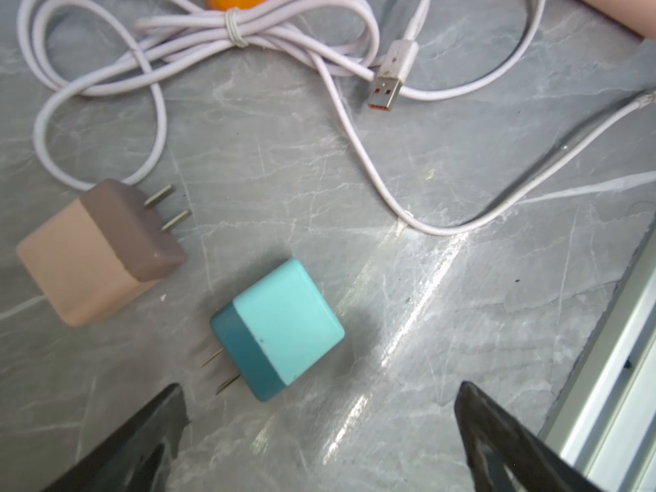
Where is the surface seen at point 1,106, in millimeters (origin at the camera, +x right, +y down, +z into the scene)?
(-159, -64, 129)

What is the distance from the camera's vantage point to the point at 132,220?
110mm

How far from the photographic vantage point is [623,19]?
0.530 feet

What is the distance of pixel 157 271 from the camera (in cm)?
11.4

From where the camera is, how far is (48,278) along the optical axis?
0.106m

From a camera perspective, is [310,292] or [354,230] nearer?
[310,292]

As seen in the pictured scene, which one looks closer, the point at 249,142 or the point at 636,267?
the point at 249,142

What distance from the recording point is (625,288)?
16.4 cm

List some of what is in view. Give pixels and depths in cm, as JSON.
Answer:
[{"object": "teal charger", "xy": [282, 324], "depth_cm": 11.7}]

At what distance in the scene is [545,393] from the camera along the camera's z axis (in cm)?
15.6

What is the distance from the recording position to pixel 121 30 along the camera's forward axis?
12.6 centimetres

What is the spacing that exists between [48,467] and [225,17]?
211 millimetres

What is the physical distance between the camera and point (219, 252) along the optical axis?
0.139 meters

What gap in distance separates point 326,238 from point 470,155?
0.092 meters

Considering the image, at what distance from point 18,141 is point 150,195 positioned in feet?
0.220

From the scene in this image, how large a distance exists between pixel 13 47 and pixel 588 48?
12.35 inches

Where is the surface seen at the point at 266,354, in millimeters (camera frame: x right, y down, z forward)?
(-26, 42, 115)

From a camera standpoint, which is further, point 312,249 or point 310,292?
point 312,249
